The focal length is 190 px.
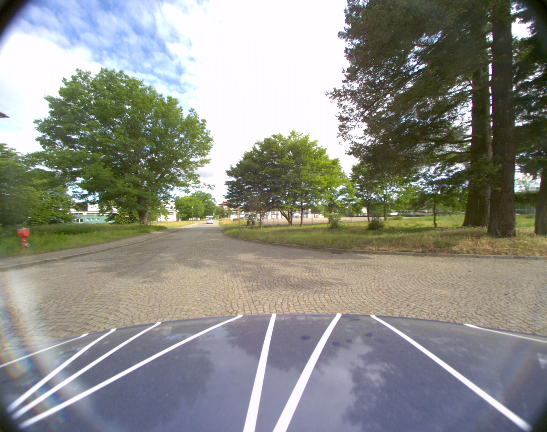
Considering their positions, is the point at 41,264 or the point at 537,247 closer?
the point at 537,247

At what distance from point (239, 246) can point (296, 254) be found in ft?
13.8

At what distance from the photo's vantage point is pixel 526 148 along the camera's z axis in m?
9.37

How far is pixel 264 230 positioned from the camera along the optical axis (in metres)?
19.7

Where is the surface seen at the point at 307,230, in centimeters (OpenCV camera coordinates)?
(294, 110, 1727)

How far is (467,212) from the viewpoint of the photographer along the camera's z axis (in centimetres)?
1134

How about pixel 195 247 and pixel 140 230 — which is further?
pixel 140 230

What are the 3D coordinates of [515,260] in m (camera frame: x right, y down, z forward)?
(8.45, 1.47, 6.74)

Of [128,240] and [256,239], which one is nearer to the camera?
[256,239]

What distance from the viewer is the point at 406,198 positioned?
1097 inches

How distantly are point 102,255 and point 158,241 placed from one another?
16.8 ft

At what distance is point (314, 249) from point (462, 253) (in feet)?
18.9

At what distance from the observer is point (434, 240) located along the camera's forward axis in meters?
8.71

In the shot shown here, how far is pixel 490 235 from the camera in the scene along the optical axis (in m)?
8.51

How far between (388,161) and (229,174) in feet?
56.9

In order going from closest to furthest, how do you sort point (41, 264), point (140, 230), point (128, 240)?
point (41, 264), point (128, 240), point (140, 230)

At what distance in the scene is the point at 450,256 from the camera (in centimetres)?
732

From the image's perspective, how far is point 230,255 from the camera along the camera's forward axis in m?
8.85

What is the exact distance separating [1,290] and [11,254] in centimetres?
614

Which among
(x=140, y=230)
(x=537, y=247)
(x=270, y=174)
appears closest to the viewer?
(x=537, y=247)

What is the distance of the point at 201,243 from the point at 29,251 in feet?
26.0

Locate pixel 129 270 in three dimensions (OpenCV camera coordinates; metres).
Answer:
(-4.84, 1.74, 6.42)

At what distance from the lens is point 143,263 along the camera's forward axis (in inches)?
288
